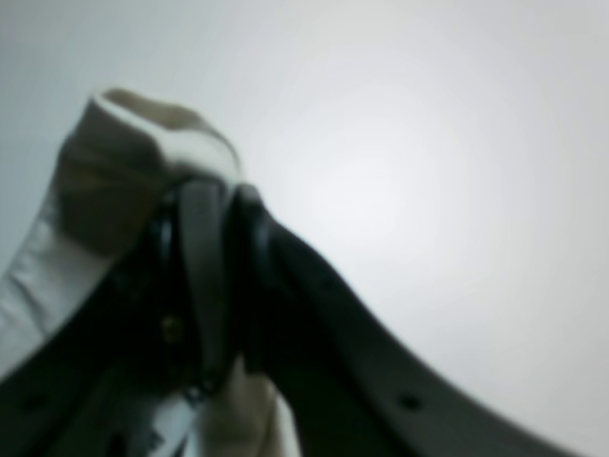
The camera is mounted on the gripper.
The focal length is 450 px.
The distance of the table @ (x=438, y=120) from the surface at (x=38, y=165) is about 167 millimetres.
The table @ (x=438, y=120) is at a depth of 204 millimetres.
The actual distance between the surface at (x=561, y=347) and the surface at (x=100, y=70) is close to 214 millimetres.
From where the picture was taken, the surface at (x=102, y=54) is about 185 millimetres away.
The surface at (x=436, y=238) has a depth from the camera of 188 millimetres.
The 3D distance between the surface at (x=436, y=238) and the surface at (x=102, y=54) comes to 159 millimetres.
